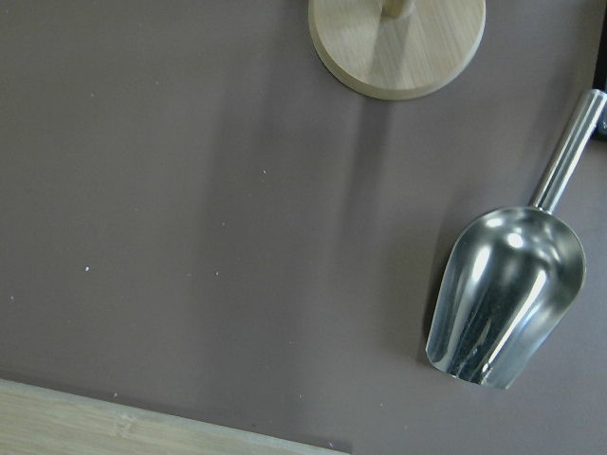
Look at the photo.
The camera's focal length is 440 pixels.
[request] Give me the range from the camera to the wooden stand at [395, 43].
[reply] approximately 373 mm
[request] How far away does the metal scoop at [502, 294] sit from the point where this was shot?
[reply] approximately 341 mm
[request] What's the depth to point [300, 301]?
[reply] approximately 372 mm
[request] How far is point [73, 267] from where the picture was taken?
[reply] approximately 384 mm
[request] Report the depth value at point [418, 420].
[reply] approximately 361 mm
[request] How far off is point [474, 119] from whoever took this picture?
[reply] approximately 375 mm
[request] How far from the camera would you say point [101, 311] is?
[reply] approximately 380 mm
